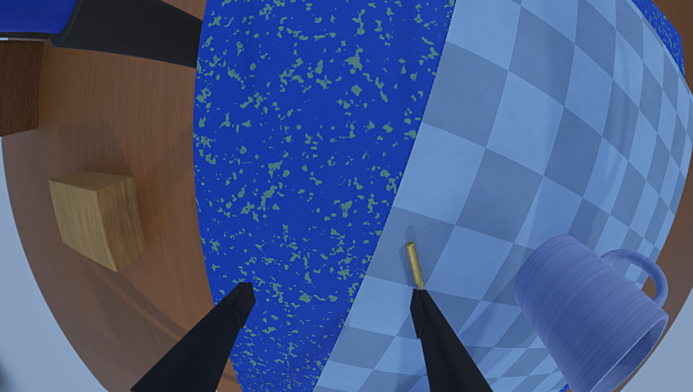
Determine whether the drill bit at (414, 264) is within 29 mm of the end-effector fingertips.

no

